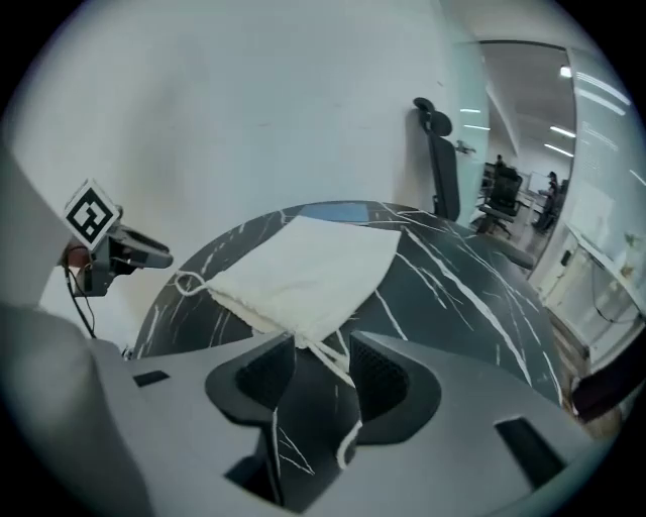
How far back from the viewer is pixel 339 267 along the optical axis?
25.3cm

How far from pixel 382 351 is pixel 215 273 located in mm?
321

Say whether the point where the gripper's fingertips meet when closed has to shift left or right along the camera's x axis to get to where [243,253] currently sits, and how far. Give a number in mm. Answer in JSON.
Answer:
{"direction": "left", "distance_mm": 169}

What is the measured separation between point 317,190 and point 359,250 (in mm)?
388

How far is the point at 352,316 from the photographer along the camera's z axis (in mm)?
186

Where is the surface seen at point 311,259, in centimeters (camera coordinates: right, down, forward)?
(-1.9, 0.3, 27.4)

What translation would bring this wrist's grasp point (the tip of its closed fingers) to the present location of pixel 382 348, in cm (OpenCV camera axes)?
(4.0, -0.2, -3.3)

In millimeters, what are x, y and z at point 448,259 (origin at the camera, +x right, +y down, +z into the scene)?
(251, 3, 251)

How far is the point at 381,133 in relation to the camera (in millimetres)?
542

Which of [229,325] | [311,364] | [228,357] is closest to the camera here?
[228,357]

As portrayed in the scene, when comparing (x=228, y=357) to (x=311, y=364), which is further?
(x=311, y=364)

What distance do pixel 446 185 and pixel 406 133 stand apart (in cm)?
33.8

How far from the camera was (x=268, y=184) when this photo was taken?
0.480 m

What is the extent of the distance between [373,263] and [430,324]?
13.3 cm

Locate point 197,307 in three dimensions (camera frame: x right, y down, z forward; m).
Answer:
(-0.205, 0.082, 0.203)

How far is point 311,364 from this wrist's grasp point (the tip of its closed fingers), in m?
0.068

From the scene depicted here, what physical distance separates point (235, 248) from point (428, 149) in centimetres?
110.8

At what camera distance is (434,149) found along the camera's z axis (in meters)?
0.430

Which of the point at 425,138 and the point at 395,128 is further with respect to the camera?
the point at 425,138

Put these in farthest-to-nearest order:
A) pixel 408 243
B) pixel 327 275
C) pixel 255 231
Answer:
pixel 255 231 → pixel 408 243 → pixel 327 275

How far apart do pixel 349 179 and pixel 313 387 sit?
26.59 inches

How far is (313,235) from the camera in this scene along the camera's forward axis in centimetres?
33.6

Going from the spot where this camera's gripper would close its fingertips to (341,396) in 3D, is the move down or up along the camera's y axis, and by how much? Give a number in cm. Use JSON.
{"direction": "down", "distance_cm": 7.6}

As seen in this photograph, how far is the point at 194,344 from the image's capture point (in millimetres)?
152

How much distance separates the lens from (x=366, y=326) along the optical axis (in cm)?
17.1

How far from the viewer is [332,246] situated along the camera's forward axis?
30.0 centimetres

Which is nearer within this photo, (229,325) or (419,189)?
(229,325)
